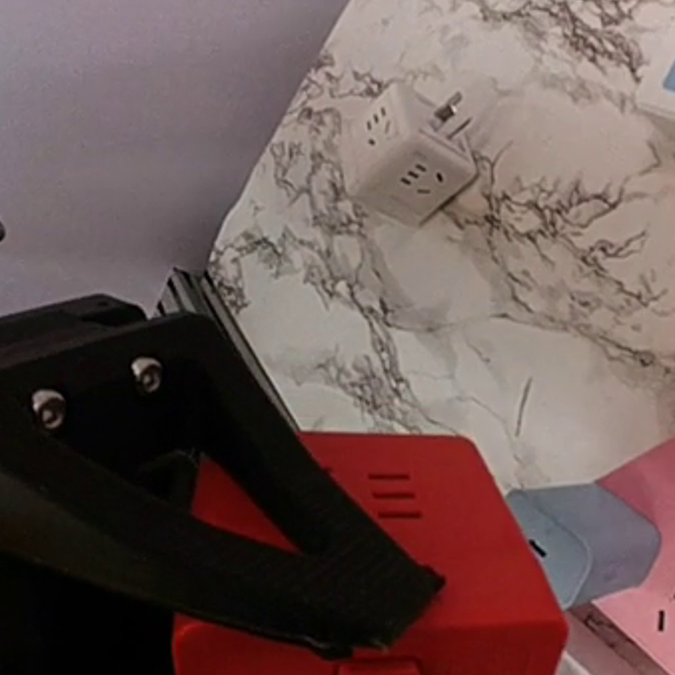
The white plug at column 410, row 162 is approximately eight centimetres in width.
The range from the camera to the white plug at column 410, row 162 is thirty-seven centimetres.
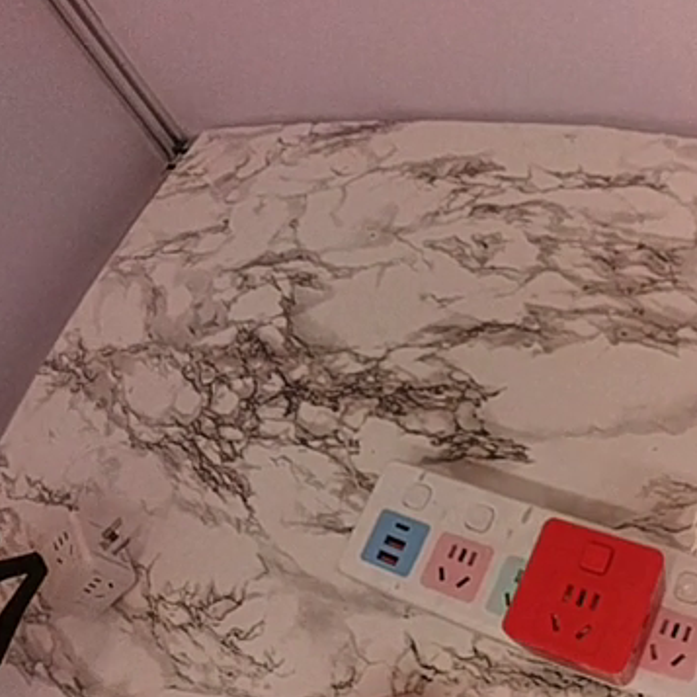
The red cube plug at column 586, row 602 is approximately six centimetres in width.
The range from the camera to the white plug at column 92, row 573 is forty-three centimetres.
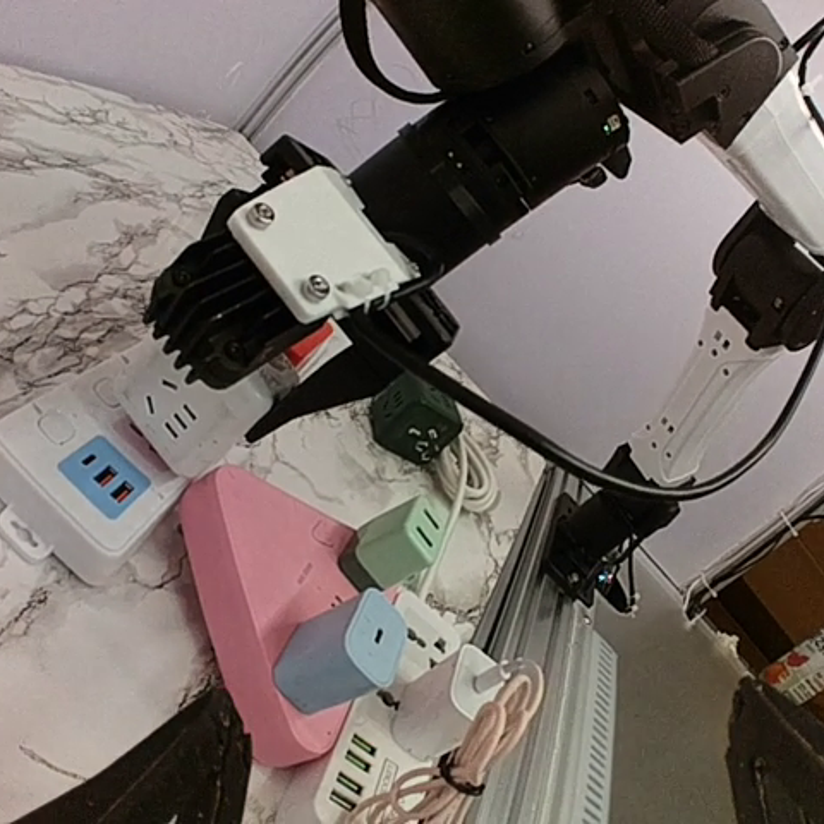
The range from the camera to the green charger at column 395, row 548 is twenty-seven centimetres.
